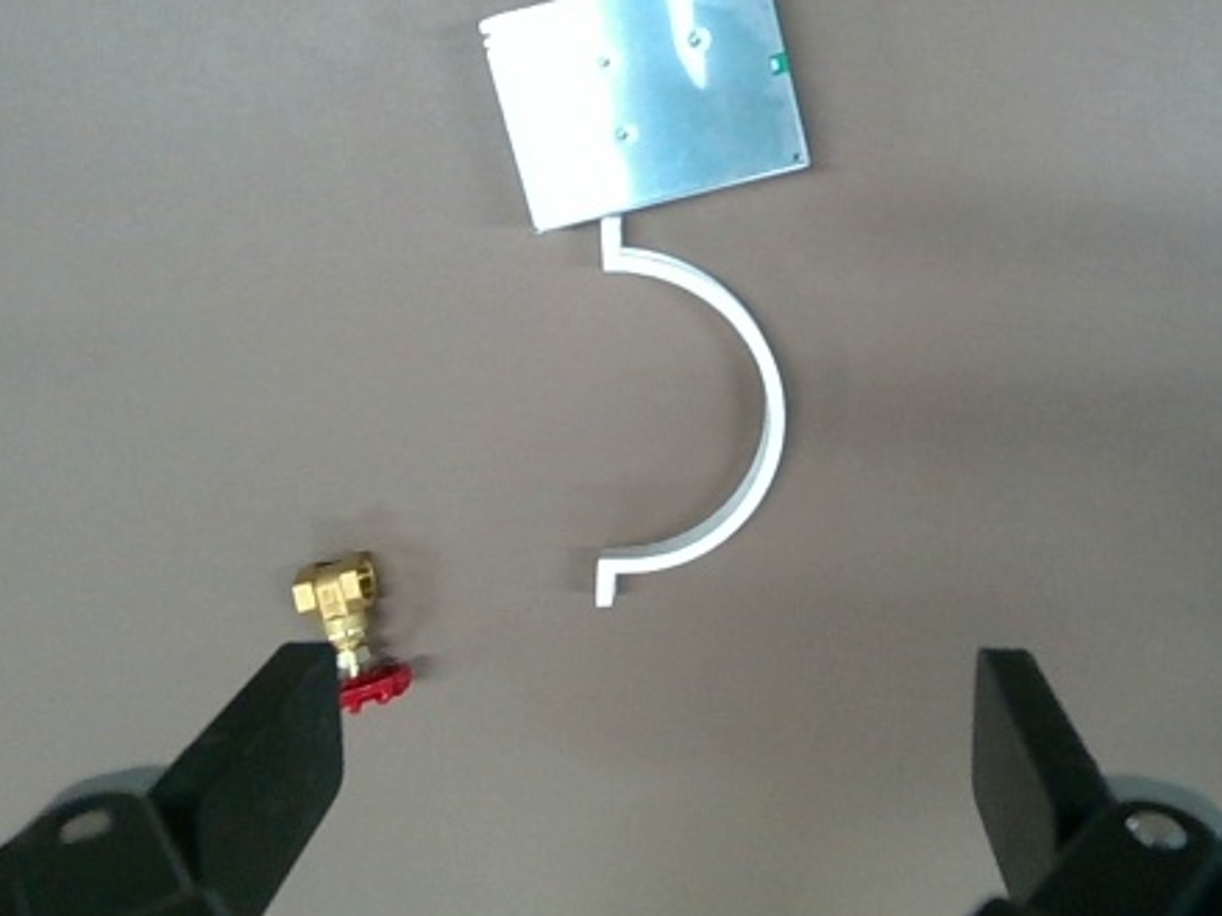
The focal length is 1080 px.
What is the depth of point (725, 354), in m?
0.551
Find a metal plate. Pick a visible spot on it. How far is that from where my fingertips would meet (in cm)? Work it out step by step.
Where the fingertips would meet: at (656, 706), depth ≈ 16.4 cm
Metal plate: at (644, 93), depth ≈ 49.0 cm
Forward = object depth − fingertip depth = 49.0 − 16.4 = 32.6 cm
Right of the fingertips ≈ -2.6 cm
Down from the fingertips ≈ -15.5 cm
Straight-line distance = √(forward² + right² + down²) = √(32.6² + (-2.6)² + (-15.5)²) = 36.2 cm
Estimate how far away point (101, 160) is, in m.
0.521
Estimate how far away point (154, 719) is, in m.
0.570
